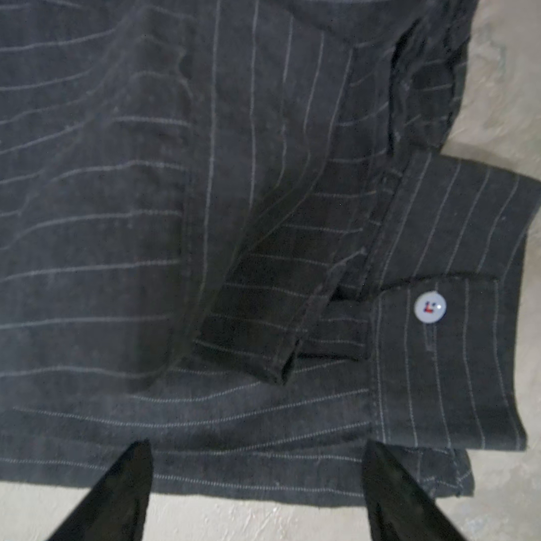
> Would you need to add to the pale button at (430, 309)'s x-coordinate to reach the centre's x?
no
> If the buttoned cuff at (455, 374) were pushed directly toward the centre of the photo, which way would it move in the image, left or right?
left
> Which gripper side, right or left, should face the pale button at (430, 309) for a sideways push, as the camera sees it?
right
